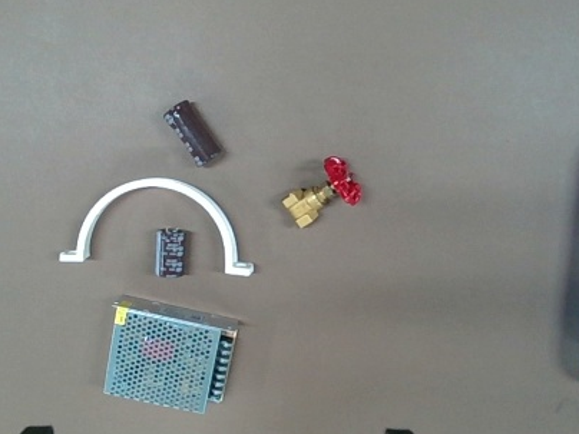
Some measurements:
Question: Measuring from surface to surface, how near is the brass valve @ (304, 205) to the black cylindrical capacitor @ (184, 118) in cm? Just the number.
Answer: 7.8

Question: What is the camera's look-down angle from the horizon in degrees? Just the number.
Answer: 82

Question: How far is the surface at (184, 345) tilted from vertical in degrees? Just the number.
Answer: 87

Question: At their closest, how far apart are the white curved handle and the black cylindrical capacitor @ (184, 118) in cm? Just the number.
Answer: 2.3

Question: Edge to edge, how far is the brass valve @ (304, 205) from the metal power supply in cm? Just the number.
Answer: 12.0

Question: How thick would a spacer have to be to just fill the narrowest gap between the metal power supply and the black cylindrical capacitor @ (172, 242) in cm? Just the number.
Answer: 3.0

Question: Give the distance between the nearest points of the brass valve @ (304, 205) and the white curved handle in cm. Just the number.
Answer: 5.7

